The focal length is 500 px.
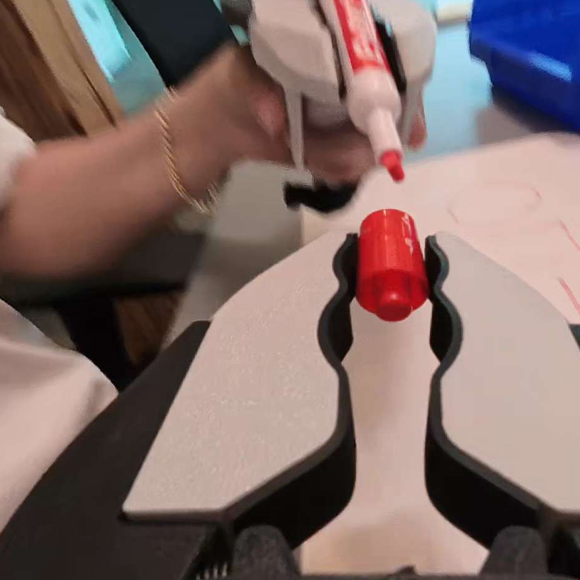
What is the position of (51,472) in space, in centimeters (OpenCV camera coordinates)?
(-3.1, 2.4, 7.7)

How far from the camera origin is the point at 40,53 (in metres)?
0.821

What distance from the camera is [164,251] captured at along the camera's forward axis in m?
0.501

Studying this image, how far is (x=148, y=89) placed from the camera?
414.5 cm

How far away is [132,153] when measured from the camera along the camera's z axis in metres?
0.359

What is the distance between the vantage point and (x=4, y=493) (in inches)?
11.55

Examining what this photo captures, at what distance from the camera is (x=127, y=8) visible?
4.130 ft

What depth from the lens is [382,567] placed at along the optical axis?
172 mm

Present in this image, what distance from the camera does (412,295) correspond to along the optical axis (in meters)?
0.120

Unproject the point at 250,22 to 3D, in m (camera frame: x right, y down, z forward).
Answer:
(-0.013, -0.099, 0.186)

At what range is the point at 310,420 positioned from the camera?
77mm
